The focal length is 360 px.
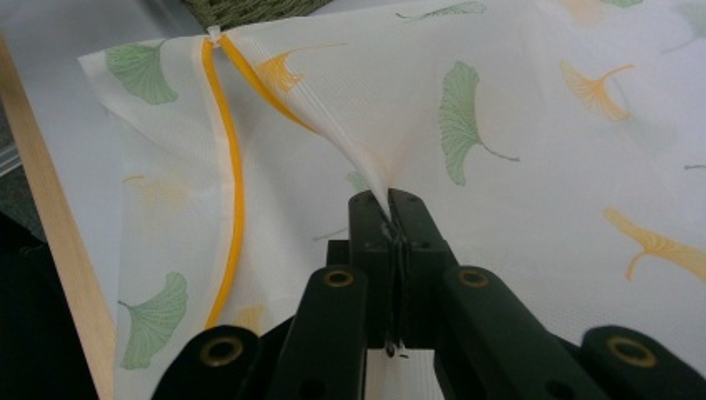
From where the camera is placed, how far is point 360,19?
0.25m

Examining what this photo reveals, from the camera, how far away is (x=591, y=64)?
0.25 m

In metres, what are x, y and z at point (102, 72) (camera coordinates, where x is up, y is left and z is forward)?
(0.082, 0.162, 0.233)

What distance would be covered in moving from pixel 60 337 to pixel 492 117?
13.96 inches

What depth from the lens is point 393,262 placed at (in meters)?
0.08

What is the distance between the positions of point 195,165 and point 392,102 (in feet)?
0.46

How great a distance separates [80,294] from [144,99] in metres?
0.14

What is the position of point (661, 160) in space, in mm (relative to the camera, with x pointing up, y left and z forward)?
(24, -192, 223)

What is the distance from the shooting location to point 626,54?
25.6 centimetres

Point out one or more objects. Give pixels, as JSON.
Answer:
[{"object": "small peak", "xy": [367, 157]}]

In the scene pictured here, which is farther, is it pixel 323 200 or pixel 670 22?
pixel 670 22

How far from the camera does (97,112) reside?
0.28 m

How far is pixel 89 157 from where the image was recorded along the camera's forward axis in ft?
0.88

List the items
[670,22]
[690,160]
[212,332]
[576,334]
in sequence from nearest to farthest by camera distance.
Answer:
[212,332] < [576,334] < [690,160] < [670,22]

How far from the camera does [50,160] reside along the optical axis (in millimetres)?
270

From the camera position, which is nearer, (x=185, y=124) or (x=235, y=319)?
(x=235, y=319)

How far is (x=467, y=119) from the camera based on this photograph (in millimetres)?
244

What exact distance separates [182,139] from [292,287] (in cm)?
13.0
